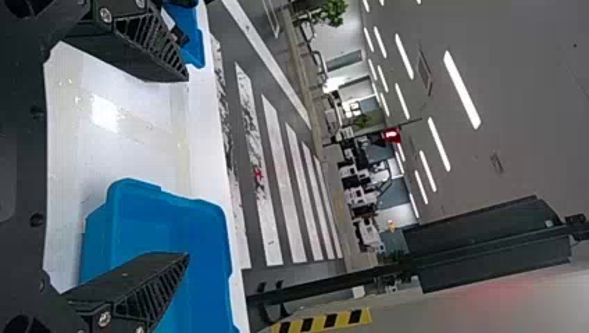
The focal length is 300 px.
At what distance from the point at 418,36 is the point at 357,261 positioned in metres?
4.82

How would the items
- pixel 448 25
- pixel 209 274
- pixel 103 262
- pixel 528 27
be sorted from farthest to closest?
pixel 448 25 → pixel 528 27 → pixel 209 274 → pixel 103 262

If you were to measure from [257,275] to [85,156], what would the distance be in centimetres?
225.8

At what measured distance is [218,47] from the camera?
10.073 ft

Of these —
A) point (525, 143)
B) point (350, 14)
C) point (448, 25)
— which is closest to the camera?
point (525, 143)

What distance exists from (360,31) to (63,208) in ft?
27.33

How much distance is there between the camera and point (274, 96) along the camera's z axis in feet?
15.43

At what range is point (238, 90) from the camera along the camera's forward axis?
10.694ft

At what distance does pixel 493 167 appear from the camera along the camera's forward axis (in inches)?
162.43

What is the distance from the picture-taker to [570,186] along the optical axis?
266.9cm

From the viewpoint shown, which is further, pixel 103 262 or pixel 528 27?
pixel 528 27

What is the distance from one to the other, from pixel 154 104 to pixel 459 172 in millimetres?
6223

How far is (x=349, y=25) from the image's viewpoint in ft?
25.20

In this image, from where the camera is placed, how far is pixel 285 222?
3518mm

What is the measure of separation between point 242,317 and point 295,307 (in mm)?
2582

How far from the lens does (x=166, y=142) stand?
57.0cm

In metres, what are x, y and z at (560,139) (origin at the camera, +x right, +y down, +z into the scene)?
(2.279, -0.225, 2.607)

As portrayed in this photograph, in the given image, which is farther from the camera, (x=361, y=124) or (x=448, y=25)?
(x=361, y=124)

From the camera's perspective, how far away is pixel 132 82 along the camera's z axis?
0.53 m

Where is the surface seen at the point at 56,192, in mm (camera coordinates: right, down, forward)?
(-283, 32, 348)

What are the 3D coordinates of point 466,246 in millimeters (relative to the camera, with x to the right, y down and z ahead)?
(828, 404, 1486)

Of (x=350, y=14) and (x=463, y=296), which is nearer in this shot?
(x=463, y=296)

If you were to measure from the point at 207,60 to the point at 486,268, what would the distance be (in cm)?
160.9
